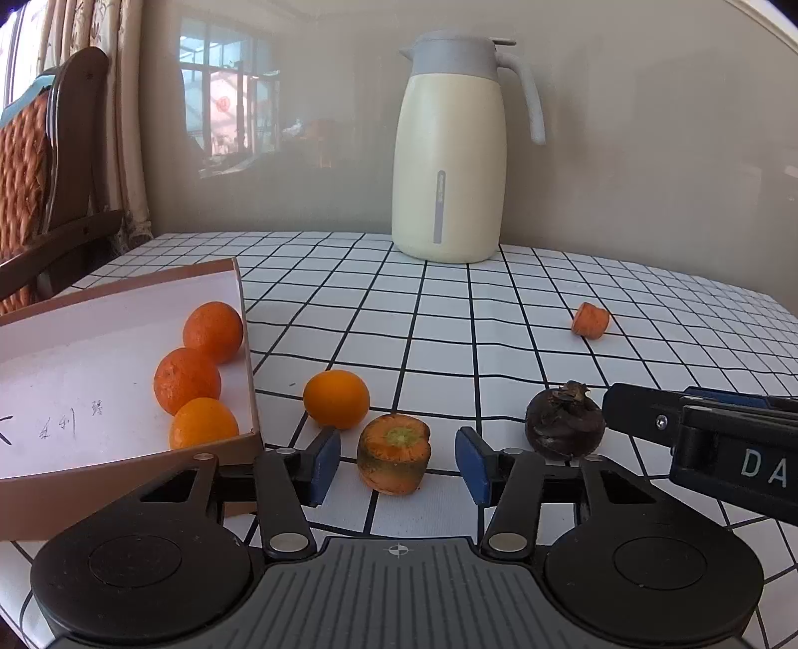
Query: Does the box seen at (124, 284) appear somewhere other than right of the photo's centre? Return JSON.
Result: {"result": "yes"}
Query: Would a stick that only spans the distance from the camera to the cream jug be long enough to touch the carrot stub from the camera? Return JSON.
Result: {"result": "yes"}
